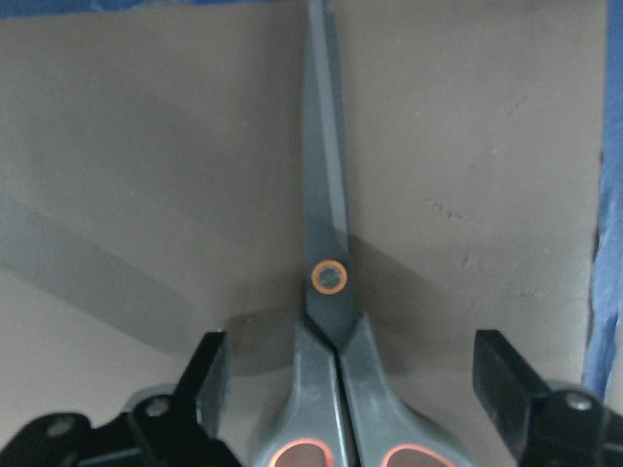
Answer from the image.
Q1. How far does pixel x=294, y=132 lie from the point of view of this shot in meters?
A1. roughly 0.134 m

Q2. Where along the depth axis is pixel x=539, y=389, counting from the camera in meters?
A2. roughly 0.104 m

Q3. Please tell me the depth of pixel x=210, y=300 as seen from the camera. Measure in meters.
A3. roughly 0.145 m

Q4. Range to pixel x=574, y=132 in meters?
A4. roughly 0.135 m

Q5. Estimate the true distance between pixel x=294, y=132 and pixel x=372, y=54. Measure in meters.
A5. roughly 0.031 m

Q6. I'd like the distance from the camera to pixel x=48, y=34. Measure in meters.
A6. roughly 0.125 m

